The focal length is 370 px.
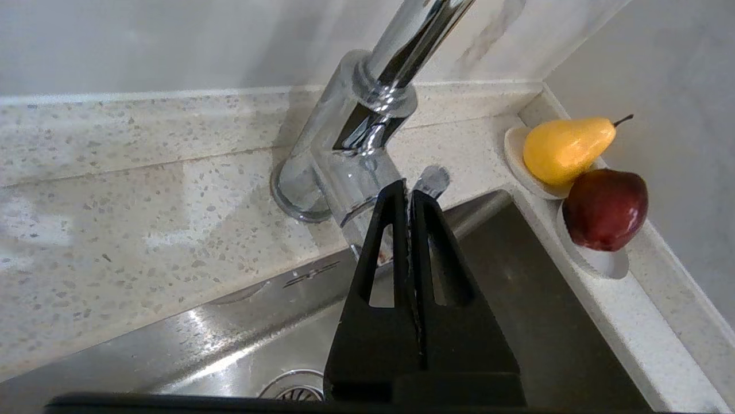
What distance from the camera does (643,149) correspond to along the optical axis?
0.424 m

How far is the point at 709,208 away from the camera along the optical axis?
1.288 ft

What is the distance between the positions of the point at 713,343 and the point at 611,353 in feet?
0.407

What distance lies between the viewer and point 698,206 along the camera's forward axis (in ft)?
1.307

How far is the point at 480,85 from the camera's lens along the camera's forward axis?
0.407 meters

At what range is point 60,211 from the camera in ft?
0.585

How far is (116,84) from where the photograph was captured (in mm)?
173

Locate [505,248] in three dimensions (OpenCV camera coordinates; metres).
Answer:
(0.166, 0.044, 0.448)

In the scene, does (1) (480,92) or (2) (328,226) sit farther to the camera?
(1) (480,92)

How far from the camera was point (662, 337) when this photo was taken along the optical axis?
0.404 meters

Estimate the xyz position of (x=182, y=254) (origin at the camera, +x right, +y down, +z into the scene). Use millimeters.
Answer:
(-99, 23, 199)

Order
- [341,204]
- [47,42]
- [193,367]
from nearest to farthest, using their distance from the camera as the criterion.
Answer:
[47,42] → [341,204] → [193,367]

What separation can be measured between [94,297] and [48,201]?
0.175 feet

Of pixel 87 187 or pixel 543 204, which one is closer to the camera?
pixel 87 187

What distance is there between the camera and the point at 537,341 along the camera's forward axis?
439 mm

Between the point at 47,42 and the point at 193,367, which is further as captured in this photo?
the point at 193,367

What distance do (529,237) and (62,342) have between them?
1.362 ft

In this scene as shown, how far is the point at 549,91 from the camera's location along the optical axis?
490 mm

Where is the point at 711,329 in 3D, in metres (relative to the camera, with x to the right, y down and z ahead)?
(0.373, 0.127, 0.400)

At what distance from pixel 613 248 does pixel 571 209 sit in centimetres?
5.7

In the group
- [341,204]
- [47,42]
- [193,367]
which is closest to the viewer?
[47,42]

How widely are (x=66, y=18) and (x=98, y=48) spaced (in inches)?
0.62

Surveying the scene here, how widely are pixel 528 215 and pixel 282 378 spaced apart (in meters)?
0.327
